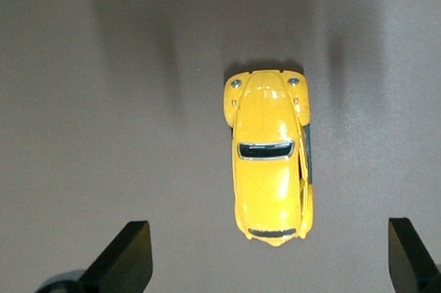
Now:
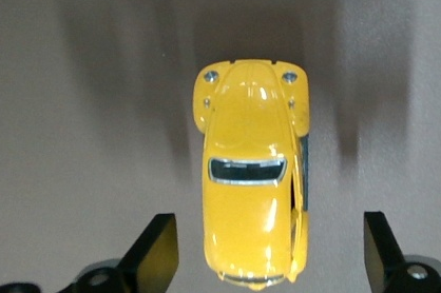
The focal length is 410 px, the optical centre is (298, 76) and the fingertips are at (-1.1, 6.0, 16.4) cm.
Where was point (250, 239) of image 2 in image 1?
[270, 202]
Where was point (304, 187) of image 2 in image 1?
[308, 163]
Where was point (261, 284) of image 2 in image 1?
[278, 238]
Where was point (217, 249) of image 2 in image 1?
[246, 212]
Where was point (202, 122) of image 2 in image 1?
[230, 118]
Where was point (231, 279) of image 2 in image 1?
[256, 235]
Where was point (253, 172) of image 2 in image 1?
[270, 151]
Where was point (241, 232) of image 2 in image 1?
[263, 197]
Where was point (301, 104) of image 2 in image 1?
[303, 101]
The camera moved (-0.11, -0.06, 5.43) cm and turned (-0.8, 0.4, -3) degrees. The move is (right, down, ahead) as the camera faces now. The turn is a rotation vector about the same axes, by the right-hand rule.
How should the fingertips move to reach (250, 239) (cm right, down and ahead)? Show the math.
Match in image 1: (270, 202)
Lens distortion: small
With the camera's turn undone = (270, 202) rotated by (0.8, -0.4, 3) degrees = (261, 194)
Shift in y = 194 - 239 = -45 px
Pixels from centre = 194 - 76 = 118 px
Depth = (focal length * move down - pixels from centre * move ahead) / shift = (410 * (-0.06) - 118 * 5.43) / (-45) = (-24.6 - 640.74) / (-45) = -665.34 / (-45) = 14.8 cm
Right of the camera = (x - centre x) * depth / focal length = (250 - 298) * 14.8 / 410 = -1.7 cm
Down from the camera = (y - centre y) * depth / focal length = (239 - 76) * 14.8 / 410 = 5.9 cm
Offset = (right, down, depth) - fingertips = (-1.7, 5.9, 14.8) - (-1.1, 6.0, 16.4) = (-0.6, -0.1, -1.6) cm
Would closing now pinch that exact spot? yes
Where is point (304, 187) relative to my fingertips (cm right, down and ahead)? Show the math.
Match in image 1: (308, 163)
Lens distortion: small
With the camera's turn undone = (308, 163) rotated by (0.8, -0.4, 3) degrees = (301, 157)
Shift in y = 157 - 187 = -30 px
Pixels from centre = 157 - 76 = 81 px
Depth = (focal length * move down - pixels from centre * move ahead) / shift = (410 * (-0.06) - 81 * 5.43) / (-30) = (-24.6 - 439.83) / (-30) = -464.43 / (-30) = 15.5 cm
Right of the camera = (x - centre x) * depth / focal length = (304 - 298) * 15.5 / 410 = 0.2 cm
Down from the camera = (y - centre y) * depth / focal length = (187 - 76) * 15.5 / 410 = 4.2 cm
Offset = (right, down, depth) - fingertips = (0.2, 4.2, 15.5) - (-1.1, 6.0, 16.4) = (1.3, -1.8, -0.9) cm
Would closing now pinch that exact spot? no
